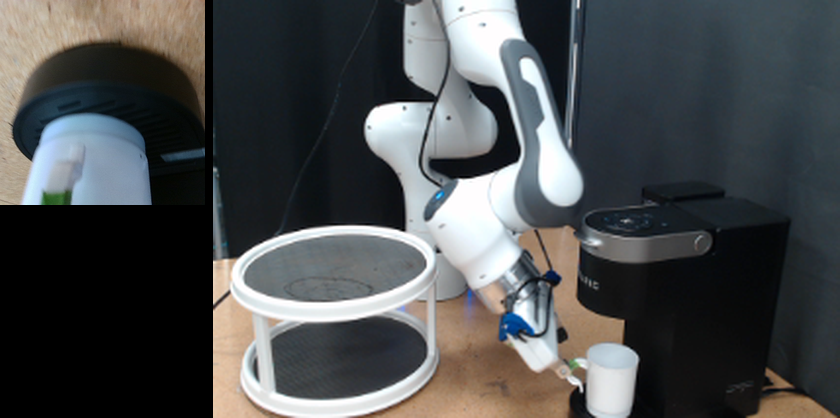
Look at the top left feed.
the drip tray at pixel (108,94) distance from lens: 0.128 m
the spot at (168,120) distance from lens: 0.140 m
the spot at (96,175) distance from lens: 0.121 m
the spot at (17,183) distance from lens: 0.303 m
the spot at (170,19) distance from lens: 0.127 m
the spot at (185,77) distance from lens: 0.147 m
